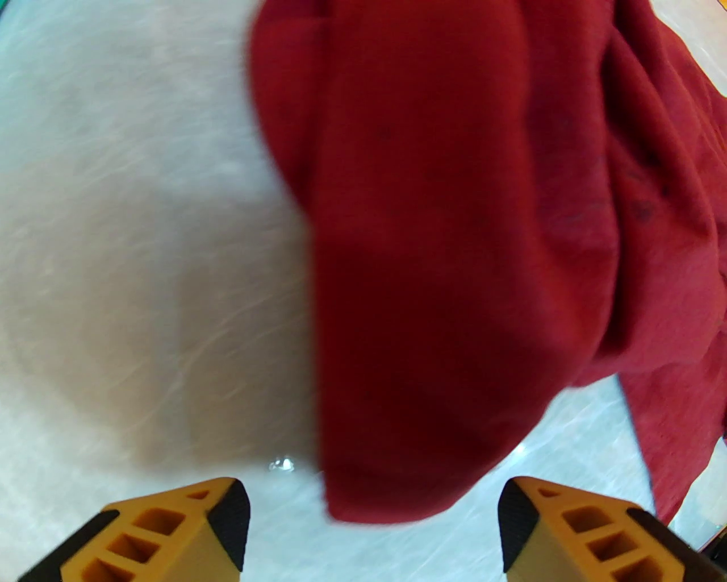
<question>Depth order question: does the spot at <100, 238> come after the spot at <460, 551> going away from the camera?</question>
<answer>No</answer>
<question>Find the depth of the spot at <130, 98>. Answer in meters. No need to be exact.</question>
<answer>0.09</answer>
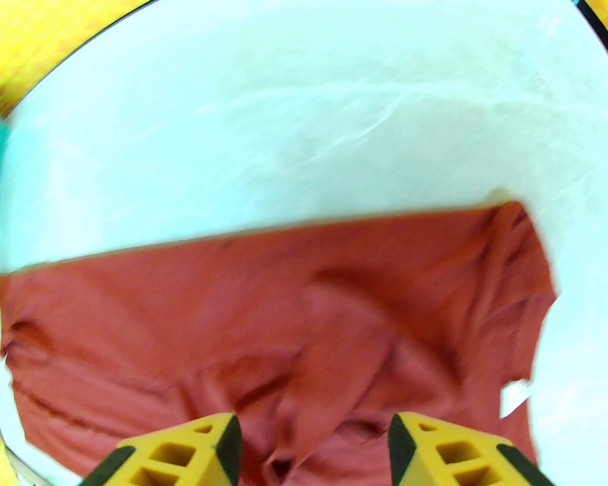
<question>Depth order question: does the spot at <197, 33> come after the spot at <476, 23> going away from the camera?</question>
<answer>Yes</answer>
<question>Find the depth of the spot at <251, 16>. Answer in meters. No need to be exact.</question>
<answer>0.24</answer>
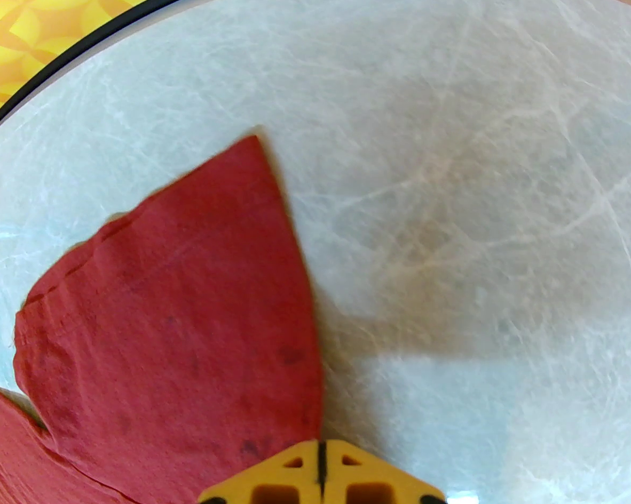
<question>Depth order question: does the spot at <31, 184> come after the spot at <181, 259> going away from the camera?</question>
<answer>Yes</answer>
<question>Find the depth of the spot at <430, 166>. Answer in meters. No need to be exact.</question>
<answer>0.11</answer>
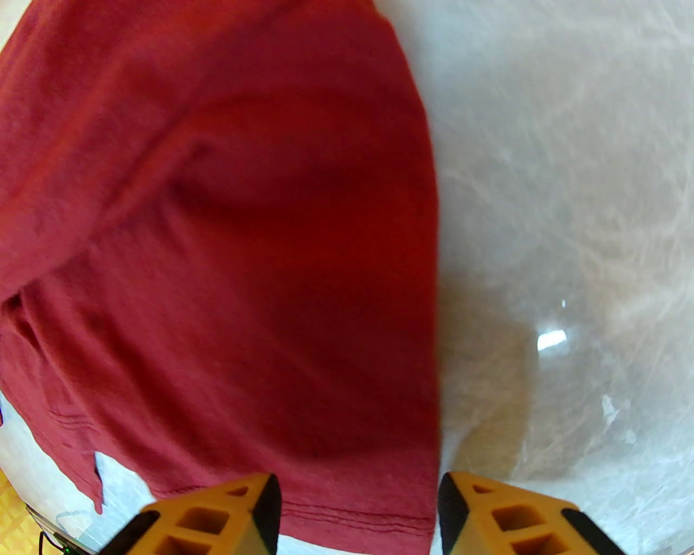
<question>Find the depth of the spot at <196, 88>. Answer in meters. No need to be exact.</question>
<answer>0.08</answer>
